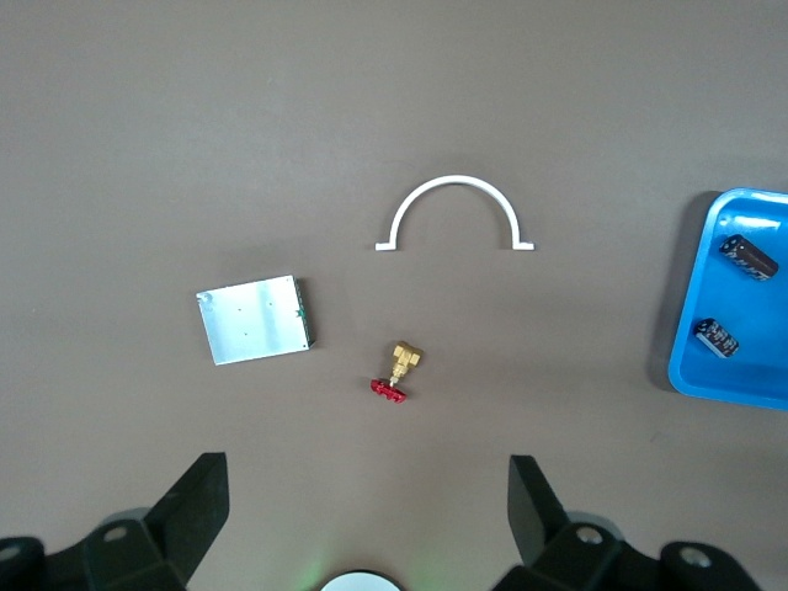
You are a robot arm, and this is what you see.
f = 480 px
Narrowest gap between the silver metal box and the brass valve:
106mm
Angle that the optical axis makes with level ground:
80 deg
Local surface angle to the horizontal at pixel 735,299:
0 deg
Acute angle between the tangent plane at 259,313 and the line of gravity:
89 deg
